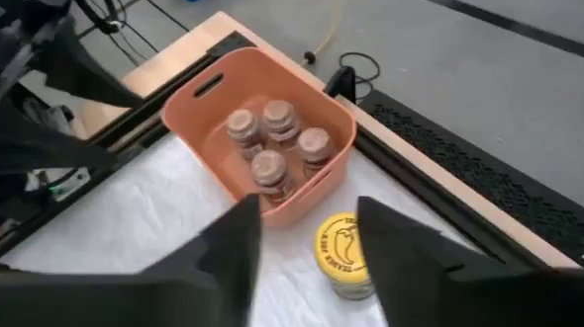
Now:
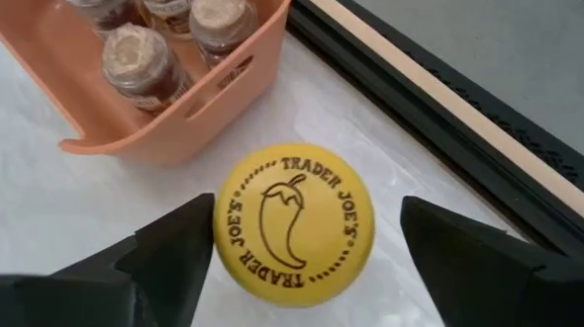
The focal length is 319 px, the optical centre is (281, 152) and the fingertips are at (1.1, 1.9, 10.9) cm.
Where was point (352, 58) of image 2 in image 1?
[392, 163]
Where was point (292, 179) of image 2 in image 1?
[349, 227]
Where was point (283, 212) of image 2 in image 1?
[345, 241]
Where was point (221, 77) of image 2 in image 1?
[316, 180]
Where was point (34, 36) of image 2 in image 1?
[202, 150]
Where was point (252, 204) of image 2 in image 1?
[332, 237]
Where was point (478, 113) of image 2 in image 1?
[476, 193]
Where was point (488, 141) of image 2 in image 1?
[478, 212]
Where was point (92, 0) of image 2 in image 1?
[243, 135]
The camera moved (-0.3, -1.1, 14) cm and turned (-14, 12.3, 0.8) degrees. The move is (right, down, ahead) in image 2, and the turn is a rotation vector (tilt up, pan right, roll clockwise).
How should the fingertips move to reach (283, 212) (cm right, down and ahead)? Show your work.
Same point in image 1: (345, 241)
Lens distortion: small
Without the rotation = (345, 241) rotated by (14, -12.3, -0.8) degrees = (275, 159)
Disparity in y = 159 - 212 = -53 px
Pixels from centre = 159 - 152 = 7 px
Depth = (focal length * move down - pixels from centre * move ahead) / disparity = (319 * (-1.1) - 7 * 14) / (-53) = (-350.9 - 98) / (-53) = -448.9 / (-53) = 8.5 cm
Right of the camera = (x - centre x) * depth / focal length = (283 - 281) * 8.5 / 319 = 0.1 cm
Down from the camera = (y - centre y) * depth / focal length = (212 - 152) * 8.5 / 319 = 1.6 cm
Offset = (right, down, depth) - fingertips = (0.1, 1.6, 8.5) - (1.1, 1.9, 10.9) = (-1.0, -0.3, -2.4) cm
Between the fingers? maybe
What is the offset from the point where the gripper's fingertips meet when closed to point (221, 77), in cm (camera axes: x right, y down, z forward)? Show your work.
Same point in image 1: (316, 180)
Lens distortion: small, but the parallax is too slight for a reliable depth
Depth ~ 14.6 cm
Right of the camera = (x - centre x) * depth / focal length = (221 - 281) * 14.6 / 319 = -2.7 cm
Down from the camera = (y - centre y) * depth / focal length = (77 - 152) * 14.6 / 319 = -3.4 cm
Offset = (right, down, depth) - fingertips = (-2.7, -3.4, 14.6) - (1.1, 1.9, 10.9) = (-3.8, -5.3, 3.7) cm
Between the fingers? no
